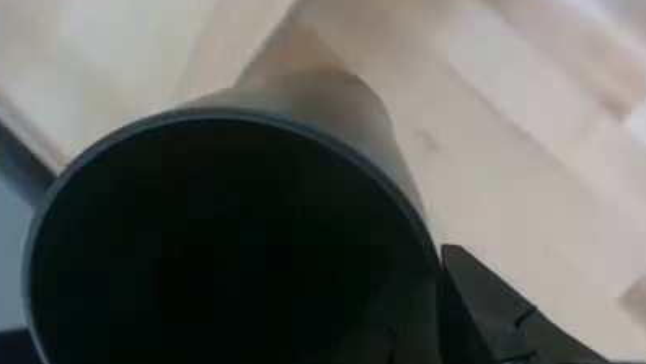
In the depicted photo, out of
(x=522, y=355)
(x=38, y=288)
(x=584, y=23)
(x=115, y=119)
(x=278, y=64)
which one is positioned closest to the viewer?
(x=522, y=355)

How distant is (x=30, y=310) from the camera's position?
9.8cm

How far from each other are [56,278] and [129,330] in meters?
0.026

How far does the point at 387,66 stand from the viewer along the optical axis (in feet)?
1.175

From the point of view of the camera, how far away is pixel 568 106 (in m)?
0.324

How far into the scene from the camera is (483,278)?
87 mm

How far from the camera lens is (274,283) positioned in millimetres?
162

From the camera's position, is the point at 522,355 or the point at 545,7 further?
the point at 545,7

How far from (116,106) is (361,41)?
172 mm

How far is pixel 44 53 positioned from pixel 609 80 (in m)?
0.316

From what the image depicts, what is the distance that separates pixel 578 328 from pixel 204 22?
0.300m

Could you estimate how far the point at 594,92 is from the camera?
0.318 metres

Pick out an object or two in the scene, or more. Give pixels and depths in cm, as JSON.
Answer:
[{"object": "black cup", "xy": [232, 247], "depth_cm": 16.3}]

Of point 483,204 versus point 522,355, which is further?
point 483,204

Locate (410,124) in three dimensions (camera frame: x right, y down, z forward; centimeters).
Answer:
(6.1, -3.9, 36.0)

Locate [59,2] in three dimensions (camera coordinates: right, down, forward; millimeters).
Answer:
(-124, -85, 260)

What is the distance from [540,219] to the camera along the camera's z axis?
341 mm

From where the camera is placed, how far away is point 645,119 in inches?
12.24
